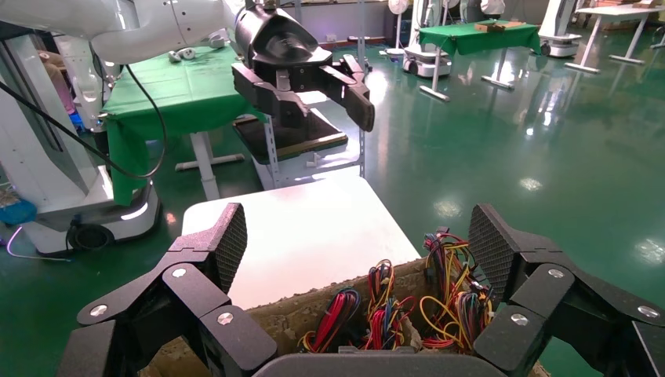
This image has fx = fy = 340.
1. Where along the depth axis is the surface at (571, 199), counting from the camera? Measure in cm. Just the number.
197.3
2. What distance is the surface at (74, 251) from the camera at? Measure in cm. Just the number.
183.5
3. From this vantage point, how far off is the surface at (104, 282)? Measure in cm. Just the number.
165.3
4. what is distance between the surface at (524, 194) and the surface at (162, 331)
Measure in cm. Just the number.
227.4
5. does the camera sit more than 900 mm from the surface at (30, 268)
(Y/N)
Y.
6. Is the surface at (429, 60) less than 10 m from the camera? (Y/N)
Y.
